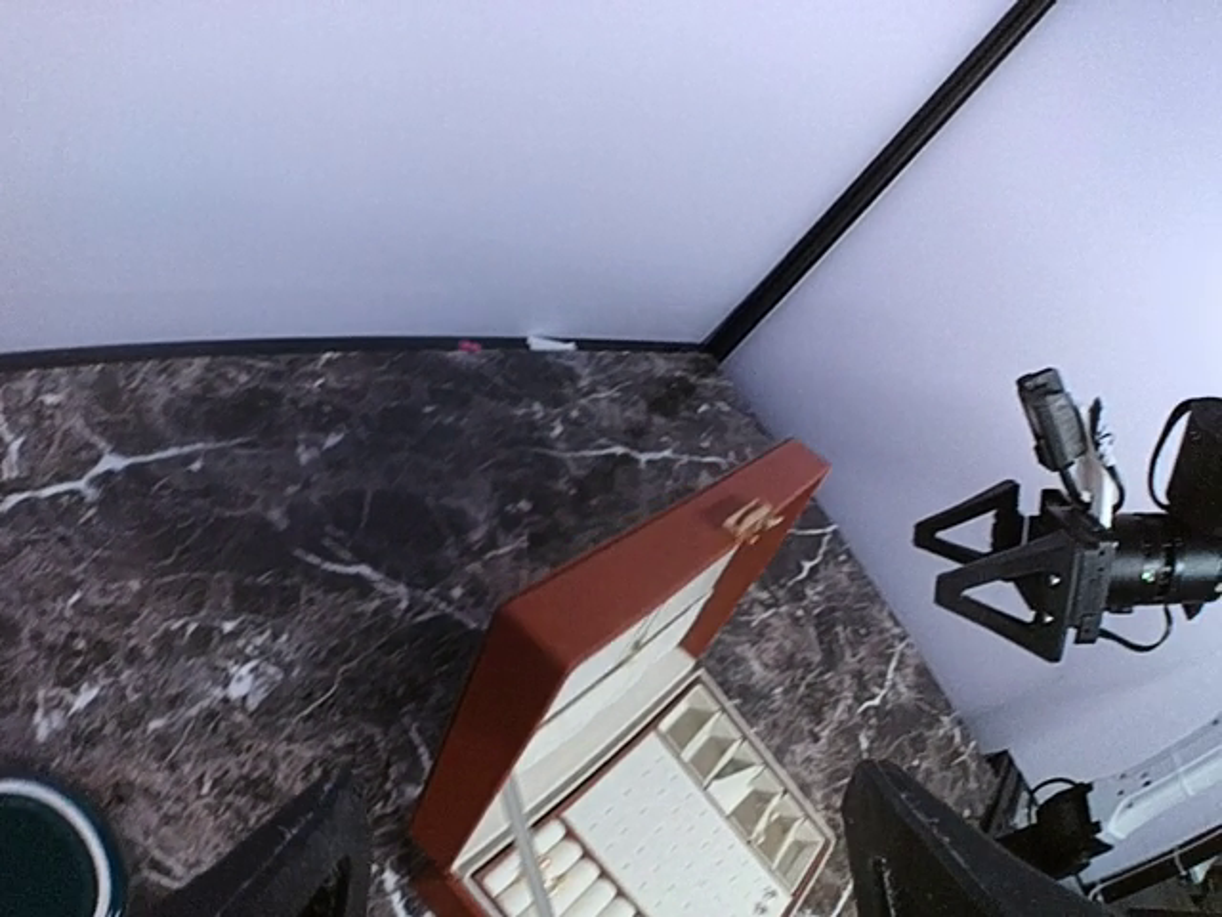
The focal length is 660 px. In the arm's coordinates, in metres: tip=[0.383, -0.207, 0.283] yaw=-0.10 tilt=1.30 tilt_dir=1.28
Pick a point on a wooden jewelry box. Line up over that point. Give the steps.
Wooden jewelry box: pixel (600, 788)
Going straight down, the gripper lands at: (302, 912)
Gap right in the picture ~ 0.134 m
Gap up in the picture ~ 0.088 m
Picture right, in the arm's axes = (cos(yaw), sin(yaw)) = (cos(-0.10), sin(-0.10)) = (0.995, -0.100)
Picture up, in the arm's axes = (-sin(yaw), cos(yaw)) = (0.100, 0.995)
Move = gap right * picture right + gap up * picture up = 0.134 * (0.995, -0.100) + 0.088 * (0.100, 0.995) = (0.142, 0.074) m
New position = tip + move = (0.383, -0.207) + (0.142, 0.074) = (0.525, -0.133) m
Length of the move = sqrt(0.142**2 + 0.074**2) = 0.160 m
Lined up to begin with (within 0.02 m)? 0.160 >= 0.02, so no
